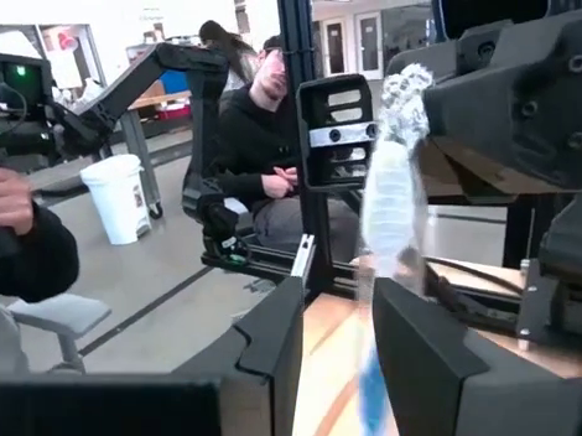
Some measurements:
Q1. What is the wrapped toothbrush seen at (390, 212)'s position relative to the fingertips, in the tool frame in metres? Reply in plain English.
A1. Move 0.014 meters right, 0.020 meters up and 0.009 meters forward.

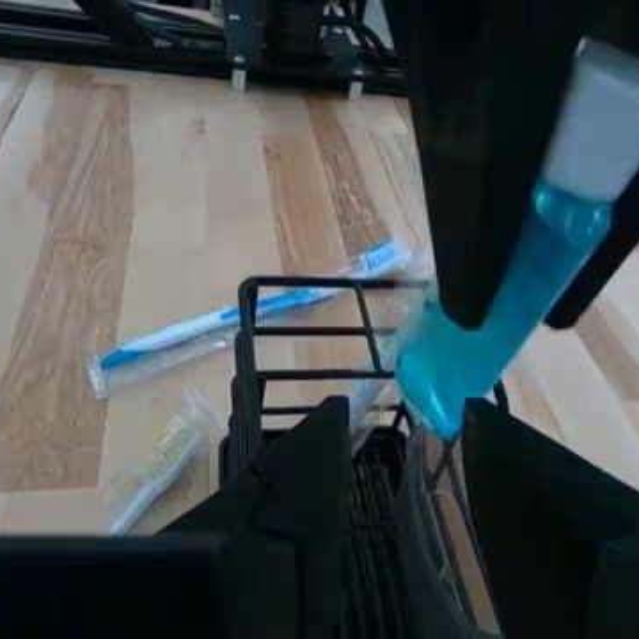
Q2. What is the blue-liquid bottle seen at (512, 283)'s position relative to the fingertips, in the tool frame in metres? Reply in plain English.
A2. Move 0.022 meters right, 0.022 meters up and 0.016 meters forward.

